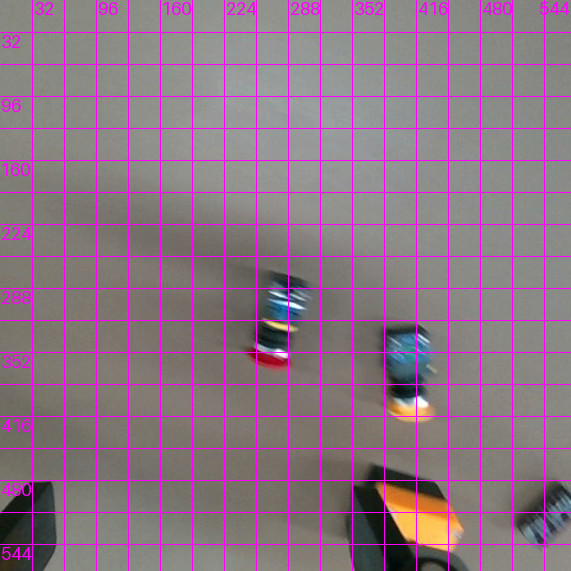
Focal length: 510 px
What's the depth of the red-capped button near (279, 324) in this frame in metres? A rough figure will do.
0.42 m
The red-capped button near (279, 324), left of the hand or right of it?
right
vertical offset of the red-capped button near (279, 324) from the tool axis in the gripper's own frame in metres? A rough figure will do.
0.02 m up
